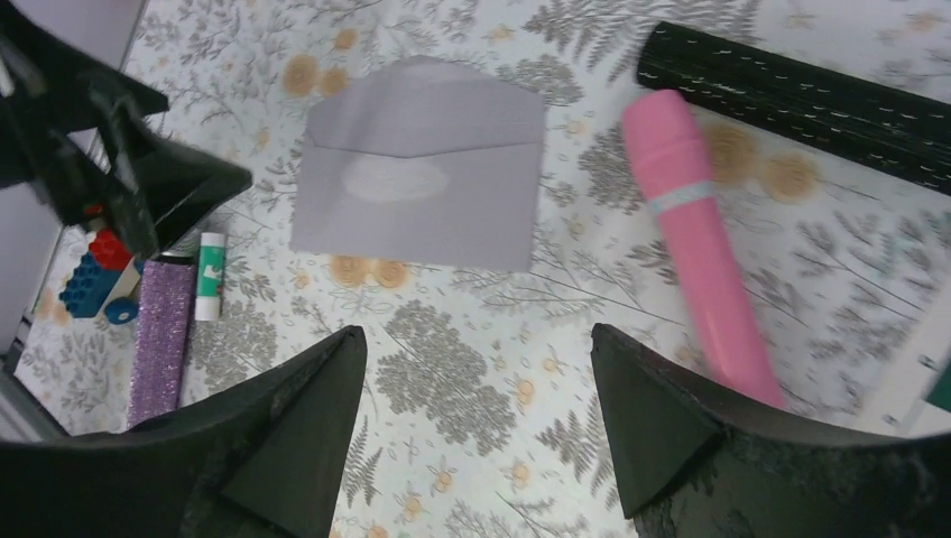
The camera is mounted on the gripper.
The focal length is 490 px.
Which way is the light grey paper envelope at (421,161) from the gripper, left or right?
left
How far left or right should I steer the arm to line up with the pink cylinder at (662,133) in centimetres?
right 10.6 centimetres
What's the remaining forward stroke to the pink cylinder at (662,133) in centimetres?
about 15.9 centimetres
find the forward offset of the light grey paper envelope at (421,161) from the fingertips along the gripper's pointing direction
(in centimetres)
about 23.3 centimetres
